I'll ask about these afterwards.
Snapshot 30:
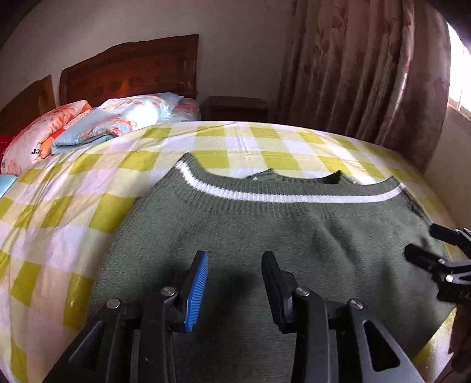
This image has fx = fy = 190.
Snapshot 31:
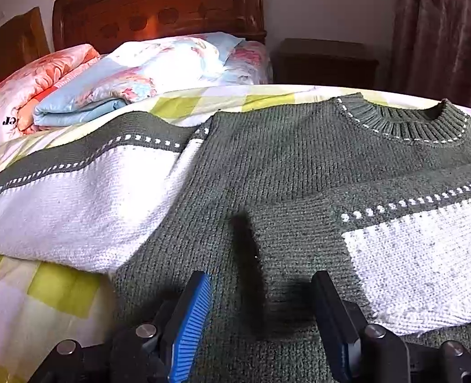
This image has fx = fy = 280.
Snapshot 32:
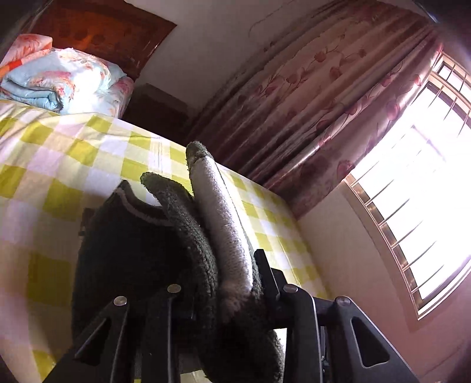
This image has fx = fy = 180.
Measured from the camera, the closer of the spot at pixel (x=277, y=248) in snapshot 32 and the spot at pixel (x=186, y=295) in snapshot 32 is the spot at pixel (x=186, y=295) in snapshot 32.
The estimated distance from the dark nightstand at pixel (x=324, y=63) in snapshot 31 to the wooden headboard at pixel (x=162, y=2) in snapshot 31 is 0.988 meters.
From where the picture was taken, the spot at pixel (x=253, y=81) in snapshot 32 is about 1.138 meters away.
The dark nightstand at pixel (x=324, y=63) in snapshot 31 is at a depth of 1.194 meters.
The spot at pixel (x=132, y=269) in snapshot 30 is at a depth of 0.106 meters.
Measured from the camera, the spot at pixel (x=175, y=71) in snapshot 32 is 1.243 meters away.
